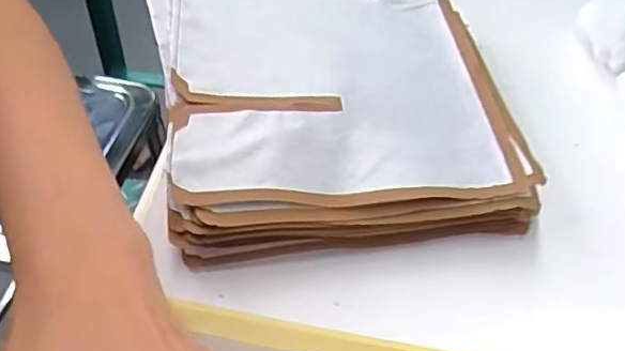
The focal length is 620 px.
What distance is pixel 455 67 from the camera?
15.51 inches

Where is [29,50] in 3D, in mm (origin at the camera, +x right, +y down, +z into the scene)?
(-137, -61, 298)

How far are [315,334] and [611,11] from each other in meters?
0.315

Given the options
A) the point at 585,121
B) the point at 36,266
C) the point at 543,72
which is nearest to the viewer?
the point at 36,266

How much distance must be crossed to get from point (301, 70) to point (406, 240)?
0.397 ft

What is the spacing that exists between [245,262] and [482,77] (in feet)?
0.626

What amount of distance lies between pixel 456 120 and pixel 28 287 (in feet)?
0.808

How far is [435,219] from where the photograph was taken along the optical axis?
0.332 meters

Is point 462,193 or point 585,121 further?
point 585,121

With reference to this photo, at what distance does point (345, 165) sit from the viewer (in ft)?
1.102

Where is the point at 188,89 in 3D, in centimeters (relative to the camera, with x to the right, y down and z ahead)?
(-7.3, -5.1, 36.6)

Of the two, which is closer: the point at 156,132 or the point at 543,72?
the point at 543,72

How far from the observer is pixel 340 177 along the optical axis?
0.331 metres

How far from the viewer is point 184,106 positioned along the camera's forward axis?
14.02 inches

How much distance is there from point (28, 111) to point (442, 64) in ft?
0.810

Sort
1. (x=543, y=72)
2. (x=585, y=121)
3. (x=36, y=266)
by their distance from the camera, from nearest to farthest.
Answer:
(x=36, y=266)
(x=585, y=121)
(x=543, y=72)

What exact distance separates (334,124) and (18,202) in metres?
0.180

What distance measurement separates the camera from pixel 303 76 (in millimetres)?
376

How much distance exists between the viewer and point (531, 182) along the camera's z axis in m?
0.337

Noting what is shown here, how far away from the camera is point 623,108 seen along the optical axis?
45.3 cm

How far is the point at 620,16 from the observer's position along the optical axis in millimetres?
431

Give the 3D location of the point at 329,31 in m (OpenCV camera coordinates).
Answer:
(0.011, -0.096, 0.413)

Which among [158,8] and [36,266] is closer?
[36,266]
